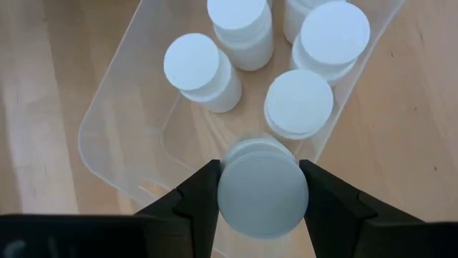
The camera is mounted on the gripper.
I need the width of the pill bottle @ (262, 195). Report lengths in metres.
The pill bottle @ (262, 195) is approximately 0.034 m in width.

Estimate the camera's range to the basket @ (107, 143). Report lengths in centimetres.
The range from the camera to the basket @ (107, 143) is 22.6 cm.

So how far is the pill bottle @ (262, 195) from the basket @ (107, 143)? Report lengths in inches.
Going straight from the pill bottle @ (262, 195) to the basket @ (107, 143) covers 7.6 in.

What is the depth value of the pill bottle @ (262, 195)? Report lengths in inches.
The pill bottle @ (262, 195) appears at a camera distance of 3.4 in.

